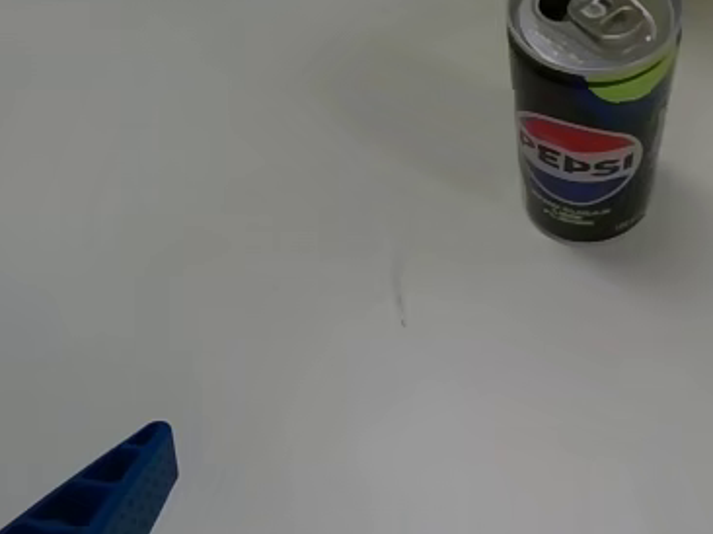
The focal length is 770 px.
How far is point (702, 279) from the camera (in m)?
0.283
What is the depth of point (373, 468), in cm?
25.5
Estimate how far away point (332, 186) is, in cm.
32.1
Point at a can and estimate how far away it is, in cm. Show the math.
Location: (591, 55)
Edges: (515, 92), (669, 92)
Size in pixels = 669 - 515 = 154 px
Actual size ≈ 4.7 cm
Distance = focal length × actual size / size in pixels = 770 × 4.7 / 154 = 23.5 cm
